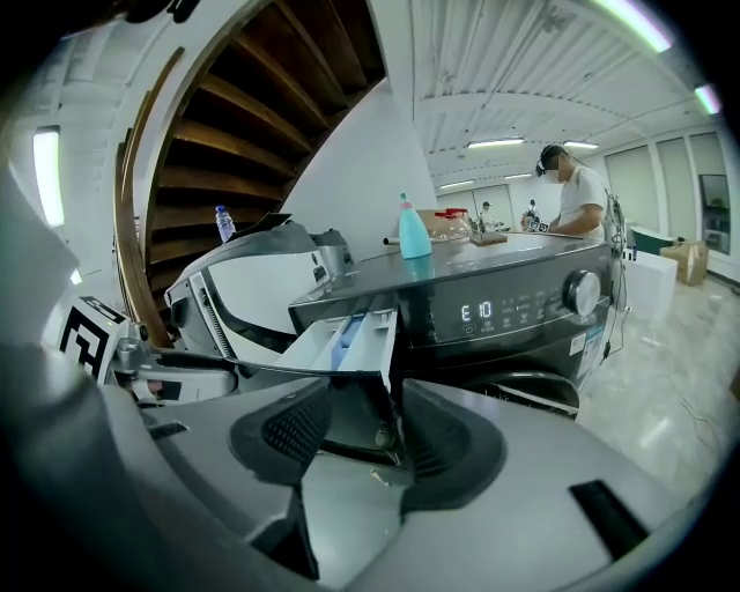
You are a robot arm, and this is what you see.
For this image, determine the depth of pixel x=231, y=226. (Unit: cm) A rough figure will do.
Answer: 64 centimeters
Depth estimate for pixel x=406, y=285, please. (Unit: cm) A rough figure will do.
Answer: 22 centimeters
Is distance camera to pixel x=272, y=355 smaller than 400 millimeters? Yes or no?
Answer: no
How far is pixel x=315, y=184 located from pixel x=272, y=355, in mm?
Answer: 1619 millimeters
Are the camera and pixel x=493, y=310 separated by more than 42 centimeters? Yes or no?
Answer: no
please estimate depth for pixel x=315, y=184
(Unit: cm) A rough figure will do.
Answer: 150 centimeters
